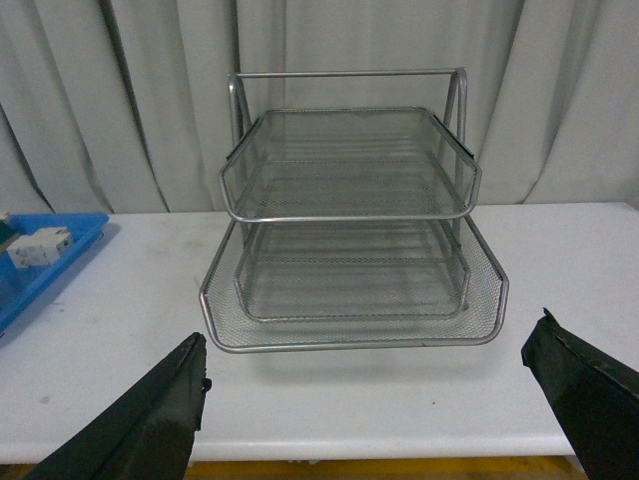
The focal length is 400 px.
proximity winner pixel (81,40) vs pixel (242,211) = Pixel (242,211)
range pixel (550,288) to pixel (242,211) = 41.9 centimeters
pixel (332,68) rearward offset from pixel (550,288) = 8.3 centimeters
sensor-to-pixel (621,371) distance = 7.6 centimeters
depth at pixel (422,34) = 58.7 centimeters
